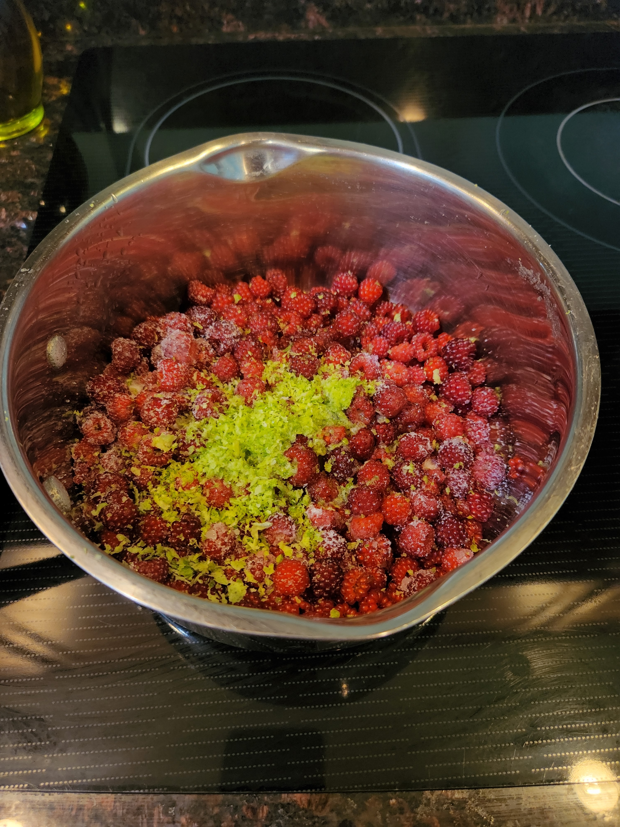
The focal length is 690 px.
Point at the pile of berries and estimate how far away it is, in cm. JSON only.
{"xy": [349, 486], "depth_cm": 28.2}
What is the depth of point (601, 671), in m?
0.260
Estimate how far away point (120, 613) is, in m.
0.266
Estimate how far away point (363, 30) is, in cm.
41.0
